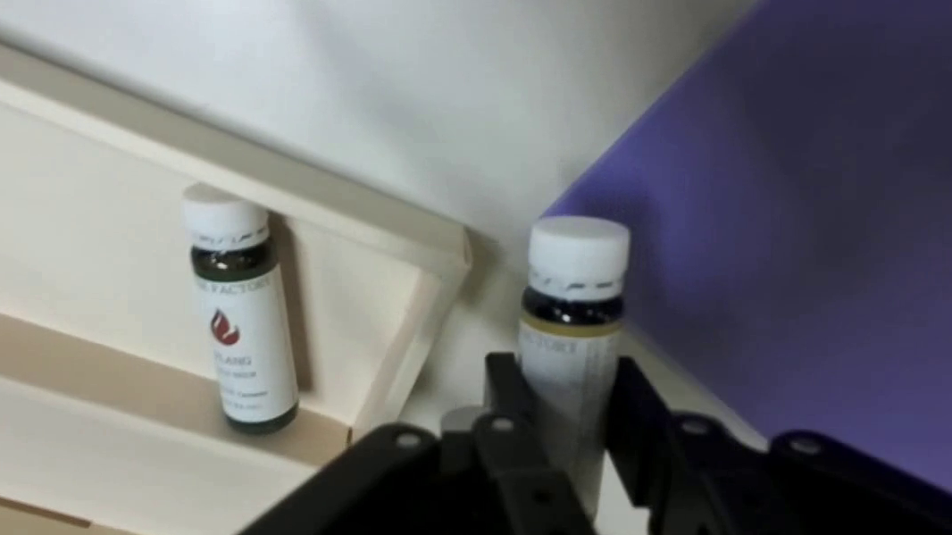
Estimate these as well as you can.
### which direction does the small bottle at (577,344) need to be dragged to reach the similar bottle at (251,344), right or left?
left

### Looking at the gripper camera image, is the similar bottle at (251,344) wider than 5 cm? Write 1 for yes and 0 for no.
0

